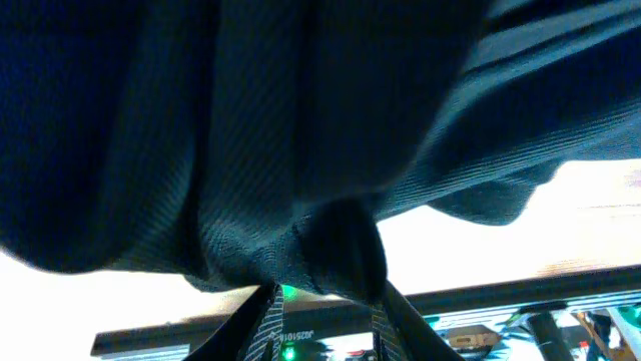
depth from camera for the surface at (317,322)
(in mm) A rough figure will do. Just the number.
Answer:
312
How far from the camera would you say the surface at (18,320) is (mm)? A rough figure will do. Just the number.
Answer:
279
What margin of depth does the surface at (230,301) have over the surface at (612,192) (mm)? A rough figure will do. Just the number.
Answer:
95
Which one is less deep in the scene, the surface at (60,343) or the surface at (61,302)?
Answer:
surface at (61,302)
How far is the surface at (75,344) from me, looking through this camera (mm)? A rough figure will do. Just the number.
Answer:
353
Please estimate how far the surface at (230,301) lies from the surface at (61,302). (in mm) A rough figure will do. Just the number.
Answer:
131
